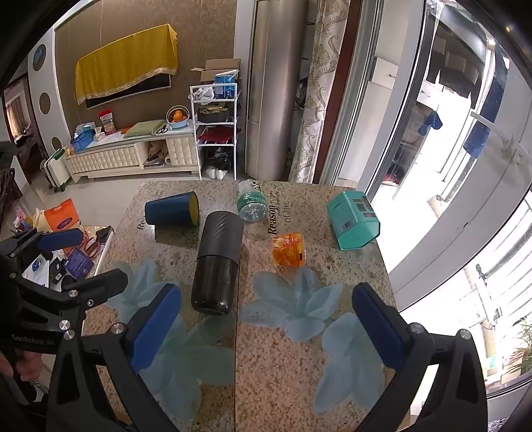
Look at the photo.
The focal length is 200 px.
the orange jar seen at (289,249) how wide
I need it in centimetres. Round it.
Best guess: 6 centimetres.

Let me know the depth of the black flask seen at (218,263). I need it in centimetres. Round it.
It's about 32 centimetres away.

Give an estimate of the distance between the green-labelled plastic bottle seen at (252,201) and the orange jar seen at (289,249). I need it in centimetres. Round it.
Somewhere around 13 centimetres.

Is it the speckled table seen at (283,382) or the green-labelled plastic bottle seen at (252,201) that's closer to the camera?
It's the speckled table.

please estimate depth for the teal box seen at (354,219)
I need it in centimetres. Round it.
It's 37 centimetres away.

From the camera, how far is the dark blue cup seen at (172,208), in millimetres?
Depth: 393 millimetres.

